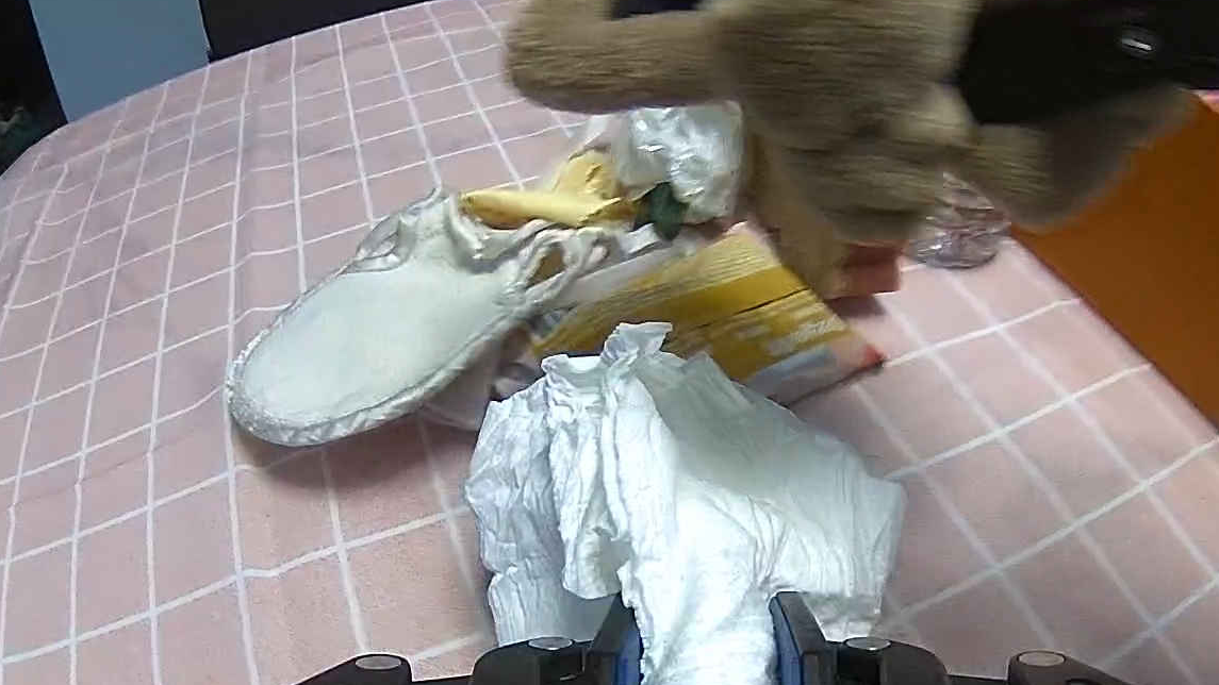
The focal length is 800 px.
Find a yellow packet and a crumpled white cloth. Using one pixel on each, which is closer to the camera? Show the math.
Yellow packet: at (714, 307), depth ≈ 27.5 cm
Crumpled white cloth: at (692, 488), depth ≈ 14.1 cm
Compare the depths: 14.1 < 27.5
Closer: crumpled white cloth
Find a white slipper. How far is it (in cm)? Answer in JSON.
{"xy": [382, 330], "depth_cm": 27.0}
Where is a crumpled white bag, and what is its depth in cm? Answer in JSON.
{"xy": [682, 149], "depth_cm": 30.0}
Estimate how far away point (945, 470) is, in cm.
26.4
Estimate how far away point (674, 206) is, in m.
0.310
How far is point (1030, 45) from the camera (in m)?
0.101
